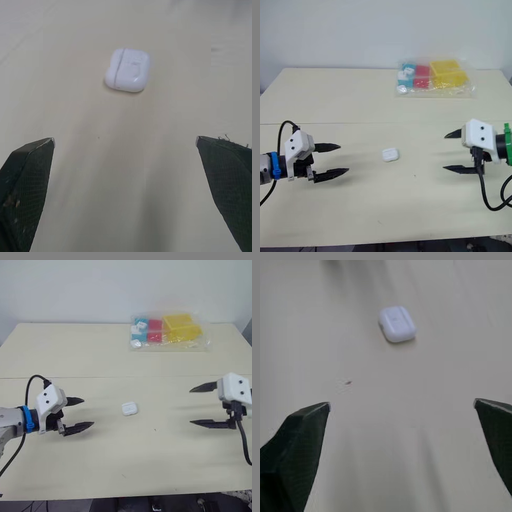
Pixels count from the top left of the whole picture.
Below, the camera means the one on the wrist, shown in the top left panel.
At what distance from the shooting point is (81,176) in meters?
0.17

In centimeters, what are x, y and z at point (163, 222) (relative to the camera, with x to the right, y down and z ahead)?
(2.7, 7.0, 14.9)

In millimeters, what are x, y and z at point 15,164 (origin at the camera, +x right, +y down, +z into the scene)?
(-37, 13, 66)

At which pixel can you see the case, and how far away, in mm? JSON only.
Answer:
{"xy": [127, 69], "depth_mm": 219}

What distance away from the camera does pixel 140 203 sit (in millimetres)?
159

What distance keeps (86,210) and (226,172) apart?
0.349ft

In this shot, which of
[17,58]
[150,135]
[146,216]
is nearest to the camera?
[146,216]

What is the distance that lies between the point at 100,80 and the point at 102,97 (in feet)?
0.08

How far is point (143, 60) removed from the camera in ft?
0.74

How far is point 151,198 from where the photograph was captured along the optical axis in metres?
0.16

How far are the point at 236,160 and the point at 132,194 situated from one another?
105 millimetres

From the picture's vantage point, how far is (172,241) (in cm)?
14.0

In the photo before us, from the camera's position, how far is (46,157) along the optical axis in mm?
88

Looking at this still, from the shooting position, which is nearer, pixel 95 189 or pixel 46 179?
pixel 46 179

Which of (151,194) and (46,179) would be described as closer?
(46,179)

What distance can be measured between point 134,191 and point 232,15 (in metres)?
0.27

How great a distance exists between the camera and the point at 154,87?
226 mm

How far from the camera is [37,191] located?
7.4 centimetres
